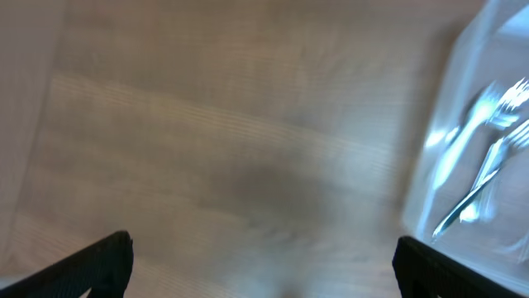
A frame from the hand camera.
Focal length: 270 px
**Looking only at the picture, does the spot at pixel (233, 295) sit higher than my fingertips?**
no

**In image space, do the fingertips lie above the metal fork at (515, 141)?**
no

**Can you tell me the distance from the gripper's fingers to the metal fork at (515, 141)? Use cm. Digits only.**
44.2

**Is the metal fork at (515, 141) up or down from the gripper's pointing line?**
down

